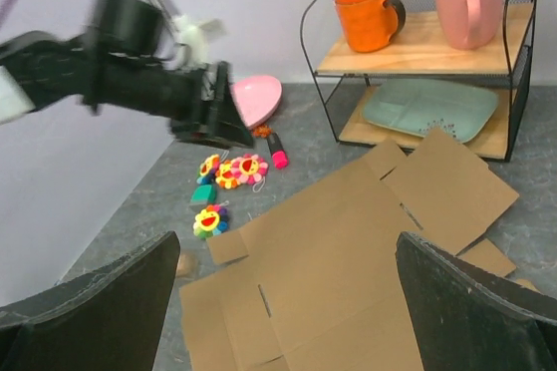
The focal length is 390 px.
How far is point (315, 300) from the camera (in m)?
0.559
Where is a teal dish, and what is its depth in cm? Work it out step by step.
Position in the image: (411, 106)
Endpoints: (369, 100), (490, 116)
Span in the image = √((490 − 369)² + (116 − 100)²) = 122 px
Real span ≈ 21.5 cm
Distance from the camera = focal length × real span ÷ span in the image = 390 × 21.5 ÷ 122 = 68.7 cm
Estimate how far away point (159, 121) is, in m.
1.022
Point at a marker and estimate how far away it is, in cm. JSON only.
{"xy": [278, 155], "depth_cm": 76.8}
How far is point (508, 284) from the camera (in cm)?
9.2
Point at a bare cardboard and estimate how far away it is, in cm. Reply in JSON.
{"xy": [305, 317], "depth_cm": 54.7}
